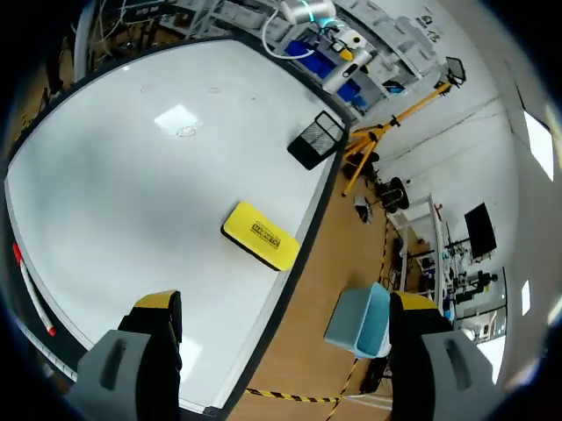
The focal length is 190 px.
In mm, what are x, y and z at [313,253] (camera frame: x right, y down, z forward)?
(208, 291, 1377)

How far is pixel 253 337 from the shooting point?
0.21m

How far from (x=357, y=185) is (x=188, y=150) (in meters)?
2.18

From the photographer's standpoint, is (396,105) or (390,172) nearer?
(396,105)

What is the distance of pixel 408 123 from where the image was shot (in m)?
1.79

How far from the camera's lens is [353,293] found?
4.158 ft

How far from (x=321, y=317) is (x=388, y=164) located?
7.395ft

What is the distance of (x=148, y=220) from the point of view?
0.19 metres

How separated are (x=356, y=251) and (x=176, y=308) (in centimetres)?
179.9

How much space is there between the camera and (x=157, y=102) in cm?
23.4

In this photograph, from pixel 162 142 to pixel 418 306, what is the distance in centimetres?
34.0

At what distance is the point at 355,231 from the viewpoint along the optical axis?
1.78 meters

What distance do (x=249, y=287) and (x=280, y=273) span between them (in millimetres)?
55

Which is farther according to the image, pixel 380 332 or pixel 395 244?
pixel 395 244

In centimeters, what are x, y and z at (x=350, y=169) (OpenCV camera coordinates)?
(77.3, -53.5, 205.8)

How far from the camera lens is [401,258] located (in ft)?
7.46

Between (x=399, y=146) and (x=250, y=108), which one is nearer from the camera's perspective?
(x=250, y=108)

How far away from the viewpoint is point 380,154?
2305 millimetres

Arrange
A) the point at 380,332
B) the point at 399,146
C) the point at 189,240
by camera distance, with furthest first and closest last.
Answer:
the point at 399,146
the point at 380,332
the point at 189,240

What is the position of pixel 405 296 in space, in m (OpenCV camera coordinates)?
(0.061, 0.042, 0.074)

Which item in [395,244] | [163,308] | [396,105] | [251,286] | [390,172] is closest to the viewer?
[163,308]

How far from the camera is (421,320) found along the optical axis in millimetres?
53

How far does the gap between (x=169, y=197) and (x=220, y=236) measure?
0.295 feet
